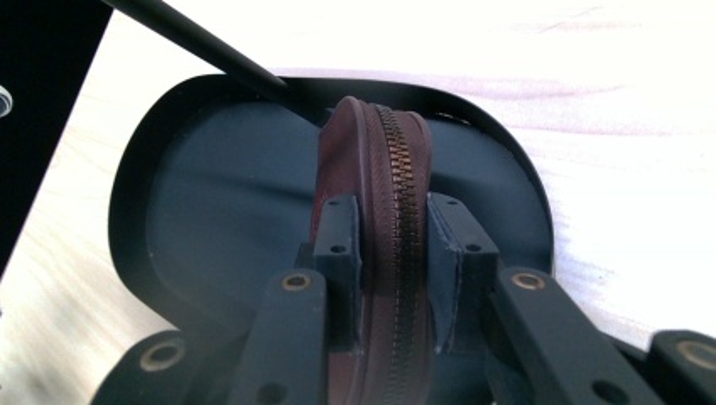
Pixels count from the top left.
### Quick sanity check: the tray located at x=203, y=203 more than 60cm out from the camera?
no

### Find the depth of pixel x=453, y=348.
It's roughly 8.1cm from the lens.

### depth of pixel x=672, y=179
About 13.5cm from the camera.

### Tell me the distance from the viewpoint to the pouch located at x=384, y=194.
About 11.0cm from the camera.

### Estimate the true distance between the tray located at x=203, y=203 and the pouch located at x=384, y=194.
approx 19.3cm

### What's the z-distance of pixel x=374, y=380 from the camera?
Looks like 11.2cm.

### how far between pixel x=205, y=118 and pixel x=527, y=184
I get 23.6cm.

